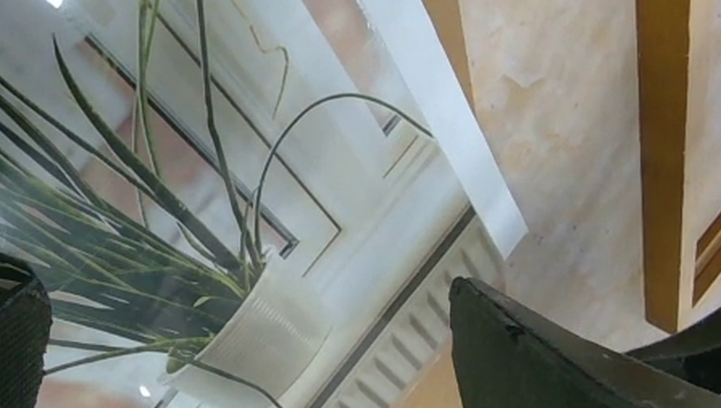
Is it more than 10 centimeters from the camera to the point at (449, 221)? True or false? true
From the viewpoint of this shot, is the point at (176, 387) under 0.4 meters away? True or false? true
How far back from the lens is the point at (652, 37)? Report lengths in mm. The camera is 286 millimeters from the point at (652, 37).
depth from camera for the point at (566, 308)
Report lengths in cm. I'd say 35.6 centimeters.
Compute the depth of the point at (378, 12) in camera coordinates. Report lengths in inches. It's about 7.0 inches away.
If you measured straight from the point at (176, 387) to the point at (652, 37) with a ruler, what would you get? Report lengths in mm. About 221 millimeters, straight-line.
